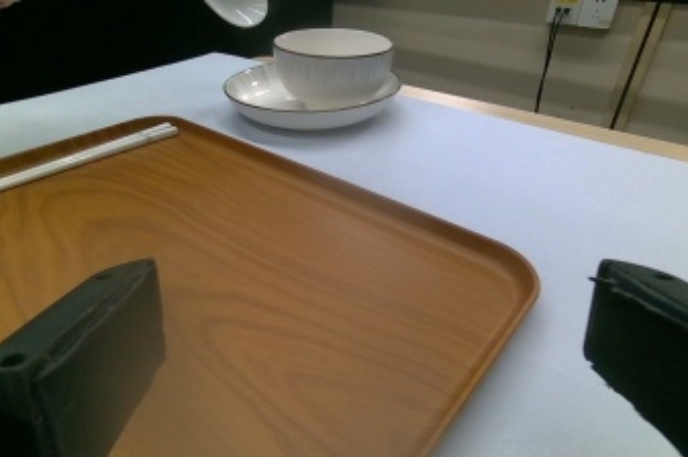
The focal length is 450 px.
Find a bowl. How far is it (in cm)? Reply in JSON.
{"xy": [333, 62], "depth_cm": 38.2}
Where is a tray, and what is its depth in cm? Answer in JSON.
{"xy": [346, 305], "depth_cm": 23.0}
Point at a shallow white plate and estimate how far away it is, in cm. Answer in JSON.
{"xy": [254, 90], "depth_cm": 49.5}
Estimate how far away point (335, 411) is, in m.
0.182
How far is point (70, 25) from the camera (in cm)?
71.1
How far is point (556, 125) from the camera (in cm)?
49.2
